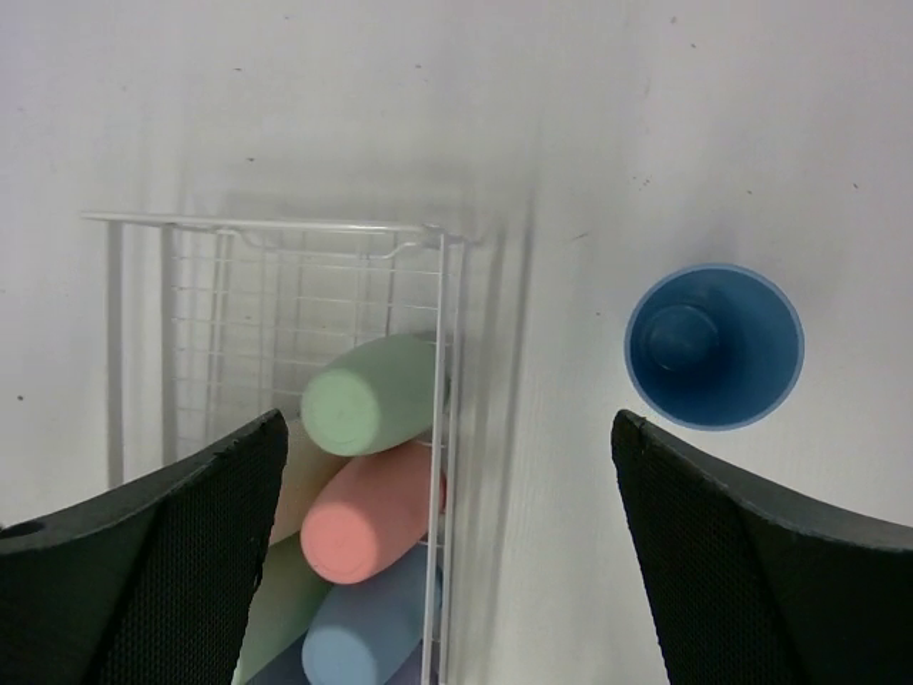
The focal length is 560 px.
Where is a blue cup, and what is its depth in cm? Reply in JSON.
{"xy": [365, 627], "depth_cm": 34.6}
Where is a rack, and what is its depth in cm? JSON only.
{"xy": [254, 303], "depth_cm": 50.2}
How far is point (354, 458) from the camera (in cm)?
40.3
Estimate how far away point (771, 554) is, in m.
0.074
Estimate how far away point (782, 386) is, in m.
0.283
